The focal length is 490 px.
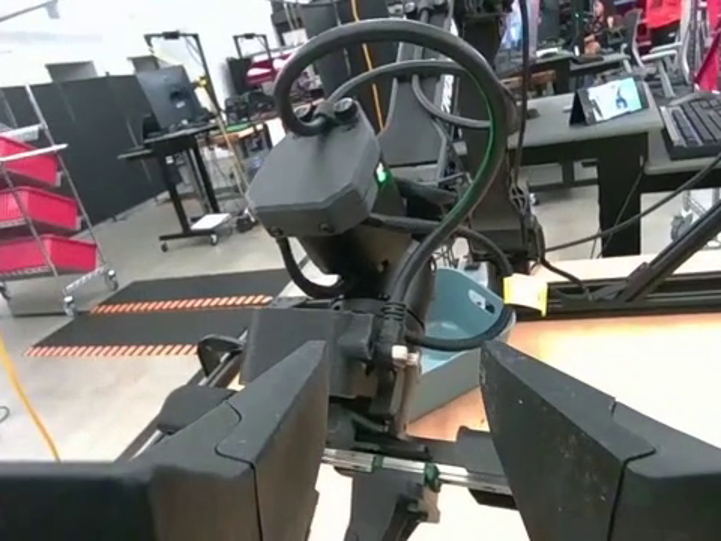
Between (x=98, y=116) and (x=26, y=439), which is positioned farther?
(x=98, y=116)

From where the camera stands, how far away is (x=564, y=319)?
2.030ft

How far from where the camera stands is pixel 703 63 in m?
2.112

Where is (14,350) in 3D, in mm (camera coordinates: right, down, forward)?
(-2203, 512, 3108)

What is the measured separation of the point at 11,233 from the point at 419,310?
13.076ft

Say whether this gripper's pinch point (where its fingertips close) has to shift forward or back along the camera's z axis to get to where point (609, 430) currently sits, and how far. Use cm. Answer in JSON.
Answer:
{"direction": "back", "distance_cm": 4.5}

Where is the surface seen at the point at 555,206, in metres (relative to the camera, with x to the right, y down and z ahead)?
(1.316, -0.431, 3.260)

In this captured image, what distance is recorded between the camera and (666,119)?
1.057 meters

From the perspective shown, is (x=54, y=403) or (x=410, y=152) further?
(x=54, y=403)

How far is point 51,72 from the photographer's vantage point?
15.317 feet

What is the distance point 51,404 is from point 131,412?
538 millimetres

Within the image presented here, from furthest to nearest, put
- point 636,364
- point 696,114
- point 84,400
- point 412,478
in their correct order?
point 84,400, point 696,114, point 636,364, point 412,478

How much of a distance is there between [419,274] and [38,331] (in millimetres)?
3784

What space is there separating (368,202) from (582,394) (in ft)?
0.501

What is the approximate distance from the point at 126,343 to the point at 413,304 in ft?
9.675

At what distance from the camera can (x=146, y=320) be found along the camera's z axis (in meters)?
3.070

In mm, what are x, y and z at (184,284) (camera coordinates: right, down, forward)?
(-1271, 103, 3531)

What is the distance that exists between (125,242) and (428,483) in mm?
5358

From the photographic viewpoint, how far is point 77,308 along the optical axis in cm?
354.7

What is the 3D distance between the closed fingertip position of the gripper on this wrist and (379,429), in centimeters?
12.6

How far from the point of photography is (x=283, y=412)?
70 mm

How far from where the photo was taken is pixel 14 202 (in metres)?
3.259

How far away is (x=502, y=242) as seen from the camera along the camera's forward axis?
59.2 centimetres

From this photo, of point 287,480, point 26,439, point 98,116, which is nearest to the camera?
point 287,480

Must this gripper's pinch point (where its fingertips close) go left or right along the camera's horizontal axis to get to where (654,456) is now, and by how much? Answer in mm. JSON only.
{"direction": "right", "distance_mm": 23}

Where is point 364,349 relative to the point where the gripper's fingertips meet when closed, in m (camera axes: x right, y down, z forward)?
(-0.011, 0.012, 0.088)

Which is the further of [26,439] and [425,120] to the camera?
[26,439]
